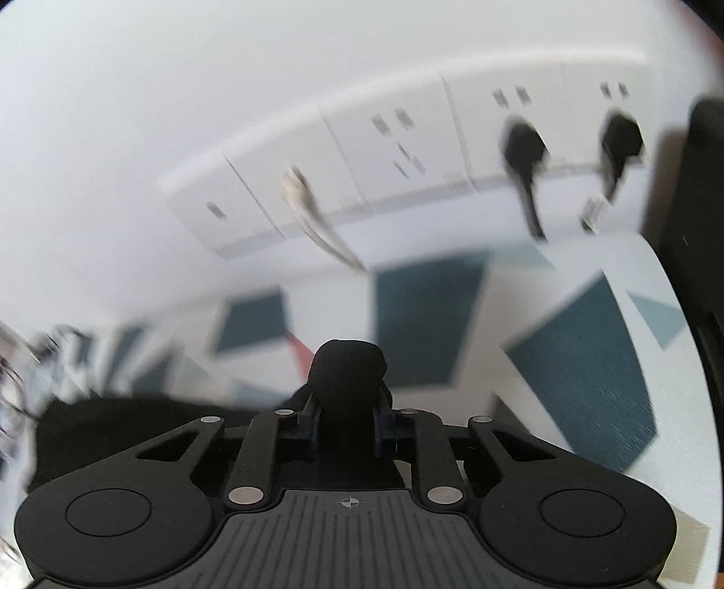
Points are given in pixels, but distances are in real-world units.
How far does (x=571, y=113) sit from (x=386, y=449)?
23.0 centimetres

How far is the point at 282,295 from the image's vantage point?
13.58 inches

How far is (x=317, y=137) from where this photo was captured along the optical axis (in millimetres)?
210

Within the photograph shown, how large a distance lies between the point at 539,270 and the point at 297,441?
0.789ft

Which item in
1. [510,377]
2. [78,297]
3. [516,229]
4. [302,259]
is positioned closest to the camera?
[510,377]

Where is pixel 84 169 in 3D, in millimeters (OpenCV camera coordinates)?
(-250, -143, 225)

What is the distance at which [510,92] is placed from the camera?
15.8 centimetres

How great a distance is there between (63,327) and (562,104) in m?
0.84

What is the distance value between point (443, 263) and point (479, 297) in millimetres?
51

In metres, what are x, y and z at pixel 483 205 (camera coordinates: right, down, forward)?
(0.106, -0.089, 0.237)

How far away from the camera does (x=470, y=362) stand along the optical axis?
0.22 meters

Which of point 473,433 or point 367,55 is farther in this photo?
point 367,55

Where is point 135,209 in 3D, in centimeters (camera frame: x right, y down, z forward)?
(-20.9, -11.0, 27.4)

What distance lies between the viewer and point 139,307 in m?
0.41

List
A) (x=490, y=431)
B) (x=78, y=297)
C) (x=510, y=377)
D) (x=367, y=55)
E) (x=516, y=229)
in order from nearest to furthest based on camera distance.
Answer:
(x=490, y=431) → (x=367, y=55) → (x=510, y=377) → (x=516, y=229) → (x=78, y=297)

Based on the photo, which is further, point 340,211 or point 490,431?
point 340,211

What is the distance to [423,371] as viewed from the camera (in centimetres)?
23.3

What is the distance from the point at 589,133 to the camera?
0.530ft

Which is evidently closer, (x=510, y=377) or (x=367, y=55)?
(x=367, y=55)

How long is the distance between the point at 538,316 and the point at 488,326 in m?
0.04

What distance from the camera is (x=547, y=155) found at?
0.19m

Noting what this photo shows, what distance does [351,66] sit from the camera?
0.538 feet

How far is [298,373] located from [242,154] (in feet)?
0.60
